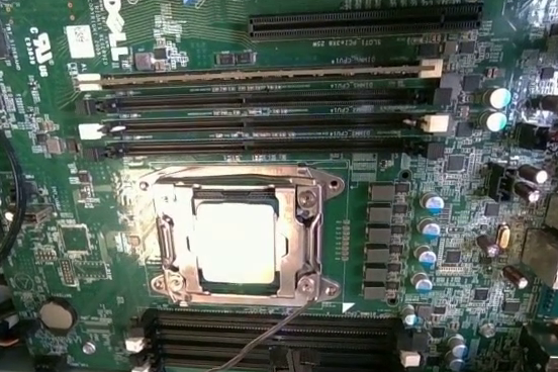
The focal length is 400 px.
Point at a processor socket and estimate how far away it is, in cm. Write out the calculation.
Location: (239, 226)
Opposite edges: (158, 234), (321, 236)
Size in the image = √((321 − 158)² + (236 − 234)²) = 163 px
Physical size ≈ 8.3 cm
Depth = focal length × physical size / size in the image = 400 × 8.3 / 163 = 20.4 cm
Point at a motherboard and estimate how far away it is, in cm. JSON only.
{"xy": [242, 161], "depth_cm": 18.8}
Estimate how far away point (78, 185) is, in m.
0.206
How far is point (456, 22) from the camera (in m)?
0.149
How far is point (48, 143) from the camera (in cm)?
19.7
